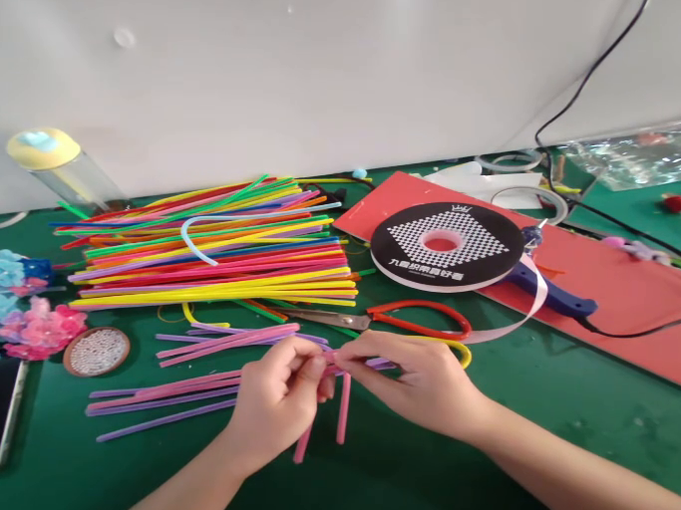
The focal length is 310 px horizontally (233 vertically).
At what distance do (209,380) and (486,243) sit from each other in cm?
33.8

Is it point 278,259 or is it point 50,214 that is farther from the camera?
point 50,214

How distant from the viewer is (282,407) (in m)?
0.191

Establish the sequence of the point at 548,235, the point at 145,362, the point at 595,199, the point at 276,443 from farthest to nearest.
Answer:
the point at 595,199 > the point at 548,235 > the point at 145,362 > the point at 276,443

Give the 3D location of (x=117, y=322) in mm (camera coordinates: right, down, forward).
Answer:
(-261, 105, 320)

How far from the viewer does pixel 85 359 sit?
0.943ft

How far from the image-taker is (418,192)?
45.6 centimetres

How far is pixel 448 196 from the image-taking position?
453 mm

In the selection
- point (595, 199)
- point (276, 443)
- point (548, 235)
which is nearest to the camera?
point (276, 443)

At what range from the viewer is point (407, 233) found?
38.5 centimetres

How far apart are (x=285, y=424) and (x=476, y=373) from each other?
207 mm

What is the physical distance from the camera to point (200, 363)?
29.5cm

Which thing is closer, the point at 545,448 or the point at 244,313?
the point at 545,448

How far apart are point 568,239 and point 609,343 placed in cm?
15.5

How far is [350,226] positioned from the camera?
0.417 meters

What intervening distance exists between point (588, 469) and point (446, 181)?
16.02 inches

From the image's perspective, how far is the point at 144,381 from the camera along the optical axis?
0.283 meters

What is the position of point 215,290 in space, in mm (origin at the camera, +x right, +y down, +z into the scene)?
(-135, 51, 316)

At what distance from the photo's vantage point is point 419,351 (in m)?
0.206

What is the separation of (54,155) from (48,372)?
31.5 centimetres

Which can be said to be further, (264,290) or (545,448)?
(264,290)

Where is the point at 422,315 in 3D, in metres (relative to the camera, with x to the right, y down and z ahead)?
(0.085, 0.087, 0.349)

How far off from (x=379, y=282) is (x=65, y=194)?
1.484ft
